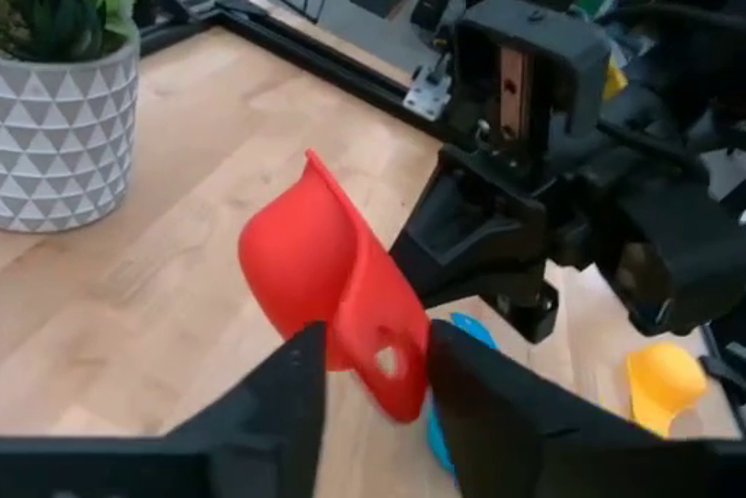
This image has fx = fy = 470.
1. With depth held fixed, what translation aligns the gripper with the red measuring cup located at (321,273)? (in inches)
0.5 inches left, 0.3 inches up
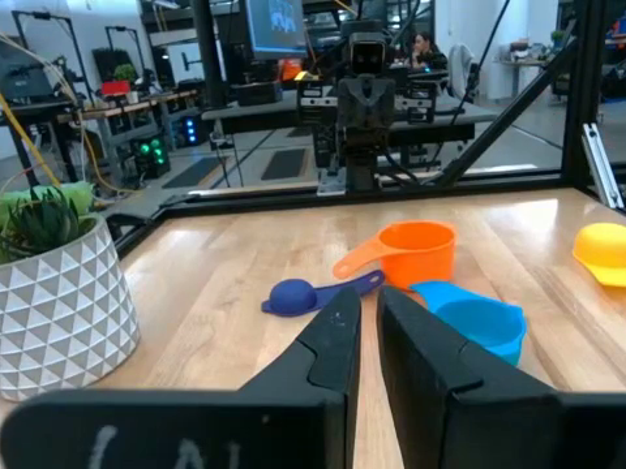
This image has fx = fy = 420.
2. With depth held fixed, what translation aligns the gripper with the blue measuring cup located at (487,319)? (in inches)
4.8 inches right, 5.0 inches down
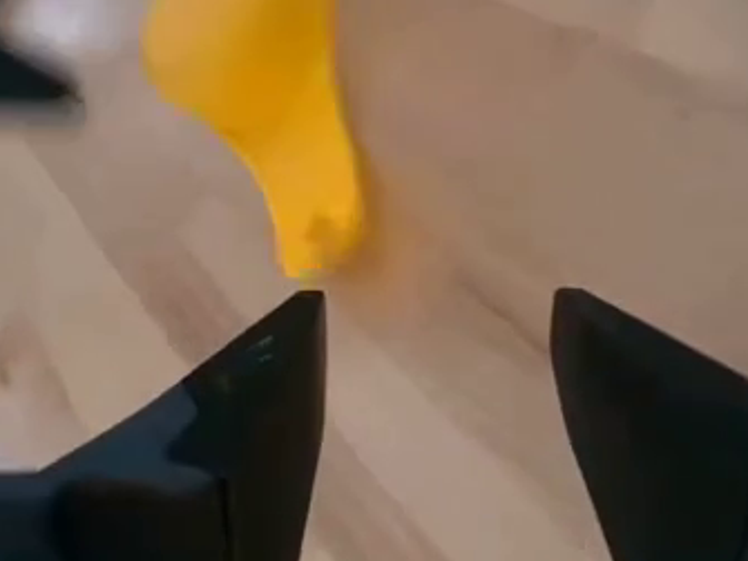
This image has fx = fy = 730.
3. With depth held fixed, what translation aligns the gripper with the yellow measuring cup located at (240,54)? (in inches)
2.0 inches left, 1.0 inches up
